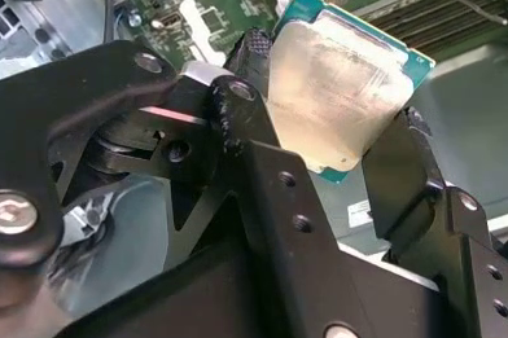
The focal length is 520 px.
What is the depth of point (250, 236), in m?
0.077
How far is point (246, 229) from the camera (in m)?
0.080
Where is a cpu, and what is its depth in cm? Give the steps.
Position in the image: (337, 88)
Edges: (274, 36), (386, 126)
Apparent size = √((386 - 274)² + (126 - 36)²) = 144 px
Actual size ≈ 4.0 cm
Distance = focal length × actual size / apparent size = 520 × 4.0 / 144 = 14.4 cm
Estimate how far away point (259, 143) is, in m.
0.092
